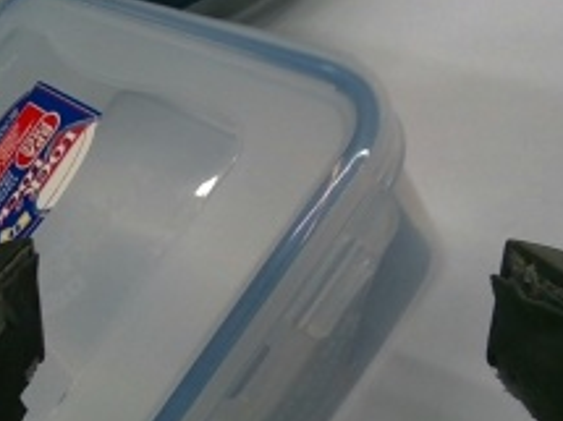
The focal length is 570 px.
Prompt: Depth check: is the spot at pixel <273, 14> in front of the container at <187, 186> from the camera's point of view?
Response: Nope

